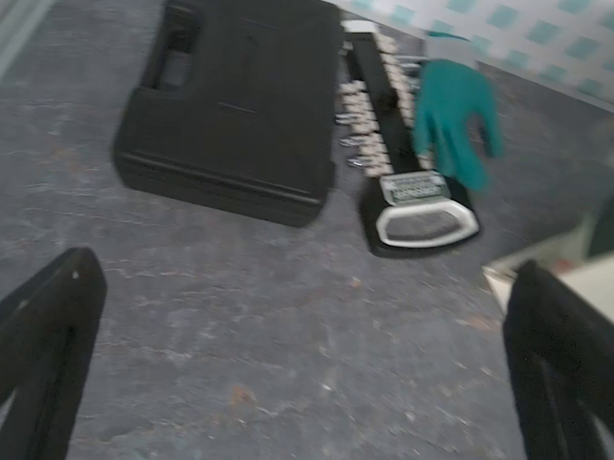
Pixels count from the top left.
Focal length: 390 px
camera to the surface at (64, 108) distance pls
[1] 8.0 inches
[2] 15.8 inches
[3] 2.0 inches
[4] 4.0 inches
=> 2
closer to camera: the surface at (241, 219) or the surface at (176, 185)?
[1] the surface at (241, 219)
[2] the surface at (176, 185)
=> 2
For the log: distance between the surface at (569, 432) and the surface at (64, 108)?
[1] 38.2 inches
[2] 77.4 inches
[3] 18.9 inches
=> 3
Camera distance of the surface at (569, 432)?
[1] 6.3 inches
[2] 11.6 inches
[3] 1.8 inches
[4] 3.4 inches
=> 4
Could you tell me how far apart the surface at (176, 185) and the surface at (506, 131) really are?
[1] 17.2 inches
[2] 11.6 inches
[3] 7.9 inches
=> 1
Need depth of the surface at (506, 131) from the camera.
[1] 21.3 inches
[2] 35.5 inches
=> 1
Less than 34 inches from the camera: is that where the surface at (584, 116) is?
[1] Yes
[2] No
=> 1
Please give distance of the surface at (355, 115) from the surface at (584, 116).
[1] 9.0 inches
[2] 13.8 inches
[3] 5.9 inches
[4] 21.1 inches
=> 2
